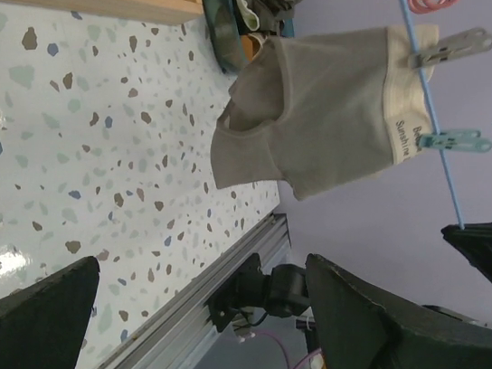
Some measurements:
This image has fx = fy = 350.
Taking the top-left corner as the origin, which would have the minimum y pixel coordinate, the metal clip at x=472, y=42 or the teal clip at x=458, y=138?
the metal clip

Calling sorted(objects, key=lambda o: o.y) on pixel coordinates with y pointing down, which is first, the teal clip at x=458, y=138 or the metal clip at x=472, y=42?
the metal clip

